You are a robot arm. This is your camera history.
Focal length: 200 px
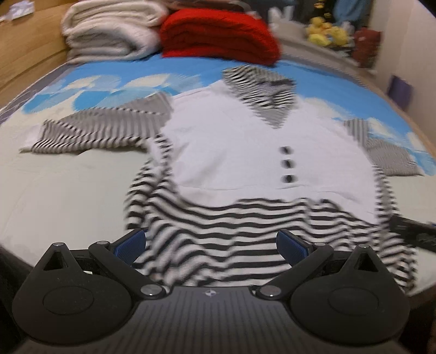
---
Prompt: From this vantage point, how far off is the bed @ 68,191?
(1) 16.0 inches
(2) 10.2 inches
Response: (2)

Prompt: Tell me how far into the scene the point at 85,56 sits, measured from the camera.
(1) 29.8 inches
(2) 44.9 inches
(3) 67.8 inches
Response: (1)

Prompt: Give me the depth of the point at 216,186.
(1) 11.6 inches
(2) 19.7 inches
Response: (1)

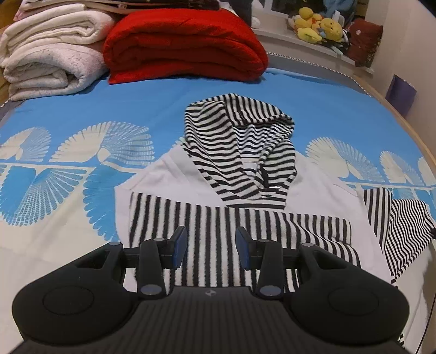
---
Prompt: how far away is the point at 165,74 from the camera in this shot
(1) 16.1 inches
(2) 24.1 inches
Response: (2)

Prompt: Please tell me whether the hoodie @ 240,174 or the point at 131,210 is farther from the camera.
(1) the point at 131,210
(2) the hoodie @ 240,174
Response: (2)

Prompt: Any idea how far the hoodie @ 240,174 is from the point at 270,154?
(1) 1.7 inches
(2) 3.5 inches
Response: (2)

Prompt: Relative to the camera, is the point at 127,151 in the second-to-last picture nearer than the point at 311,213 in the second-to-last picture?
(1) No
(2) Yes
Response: (1)

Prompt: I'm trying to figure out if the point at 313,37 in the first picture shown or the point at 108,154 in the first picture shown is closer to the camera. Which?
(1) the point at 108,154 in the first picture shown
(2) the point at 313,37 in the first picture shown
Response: (1)

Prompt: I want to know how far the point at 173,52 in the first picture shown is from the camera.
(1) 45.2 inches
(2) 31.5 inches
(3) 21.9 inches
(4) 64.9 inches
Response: (2)

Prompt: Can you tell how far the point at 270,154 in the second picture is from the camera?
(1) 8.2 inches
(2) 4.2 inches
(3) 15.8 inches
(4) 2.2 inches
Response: (3)

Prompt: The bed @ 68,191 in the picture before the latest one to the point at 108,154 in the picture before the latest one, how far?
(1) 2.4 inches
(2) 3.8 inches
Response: (2)

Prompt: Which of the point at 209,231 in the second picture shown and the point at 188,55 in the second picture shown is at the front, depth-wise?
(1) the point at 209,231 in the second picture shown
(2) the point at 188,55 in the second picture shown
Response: (1)

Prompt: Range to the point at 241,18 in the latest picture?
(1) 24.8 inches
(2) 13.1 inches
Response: (1)

